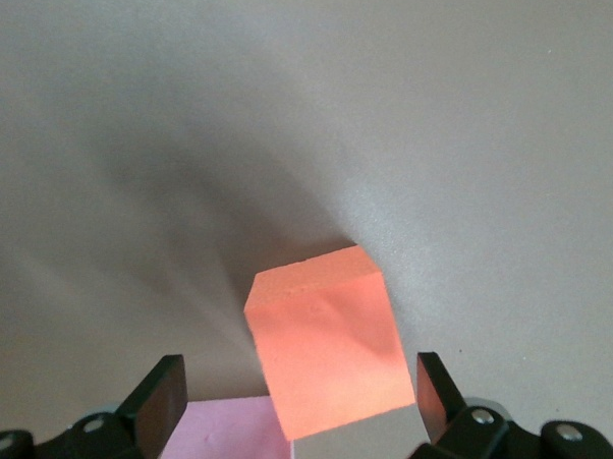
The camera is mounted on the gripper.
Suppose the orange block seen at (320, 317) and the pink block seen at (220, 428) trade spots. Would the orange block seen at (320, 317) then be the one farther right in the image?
no

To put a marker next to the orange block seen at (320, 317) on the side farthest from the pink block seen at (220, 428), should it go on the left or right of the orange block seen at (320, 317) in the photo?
right

